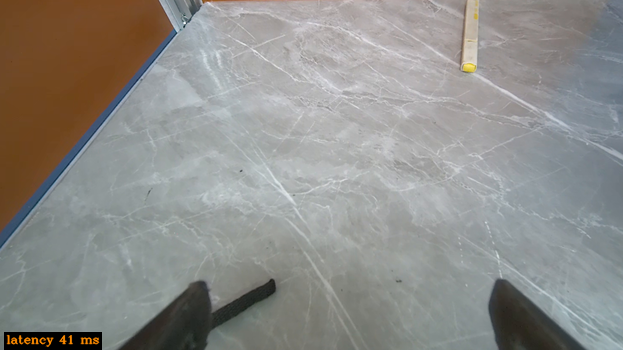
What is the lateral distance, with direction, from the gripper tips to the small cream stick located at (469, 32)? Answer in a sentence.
That's 128 mm right.
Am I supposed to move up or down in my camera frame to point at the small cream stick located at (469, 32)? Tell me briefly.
Up in the wrist-cam view.
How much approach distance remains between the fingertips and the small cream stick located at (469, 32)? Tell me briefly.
250 mm or so.
